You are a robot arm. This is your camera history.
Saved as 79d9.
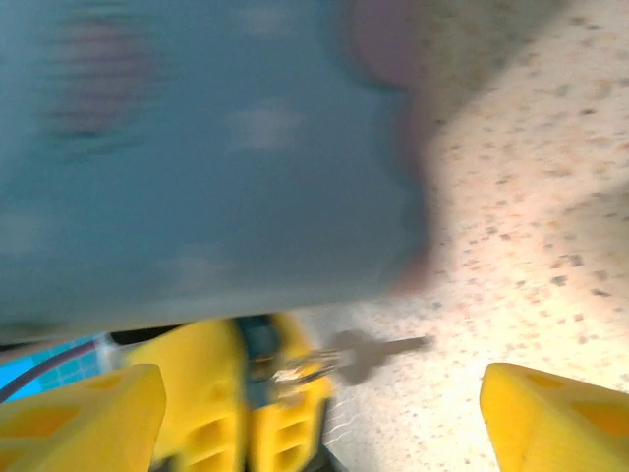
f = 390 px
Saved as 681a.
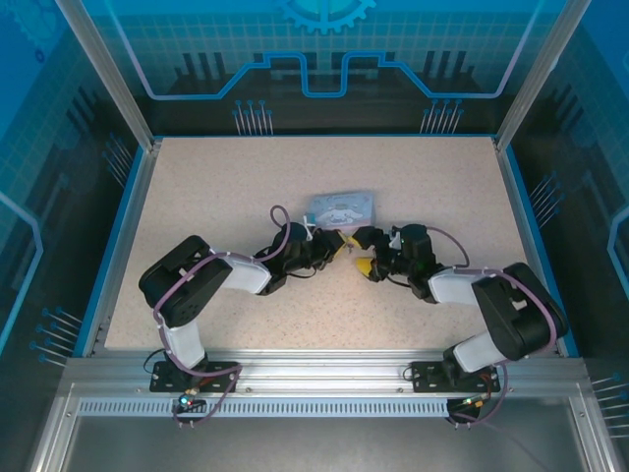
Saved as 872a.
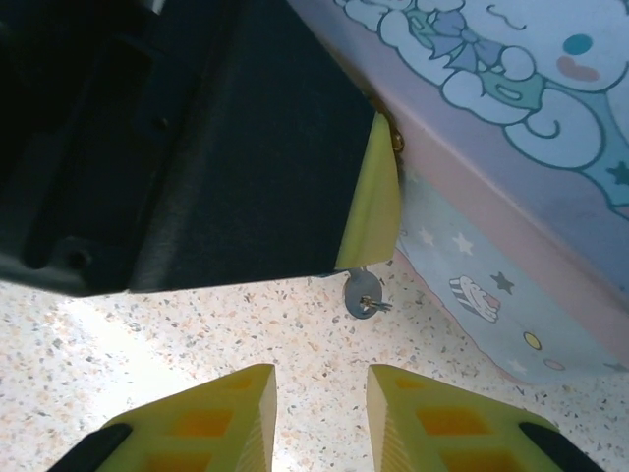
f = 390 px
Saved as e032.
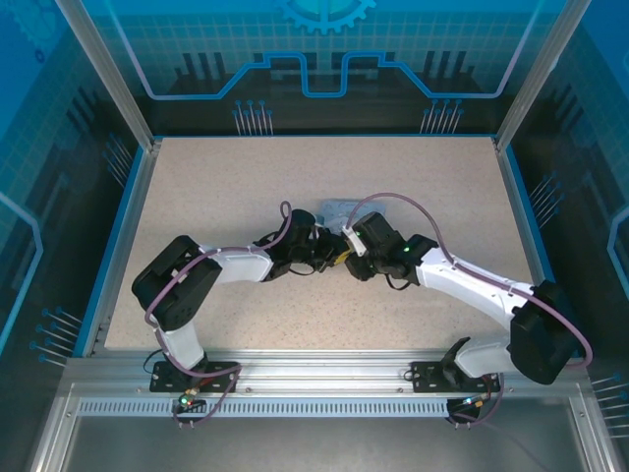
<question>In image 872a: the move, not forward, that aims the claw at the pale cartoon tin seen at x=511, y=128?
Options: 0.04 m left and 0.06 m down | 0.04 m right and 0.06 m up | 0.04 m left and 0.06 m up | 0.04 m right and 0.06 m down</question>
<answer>0.04 m right and 0.06 m up</answer>
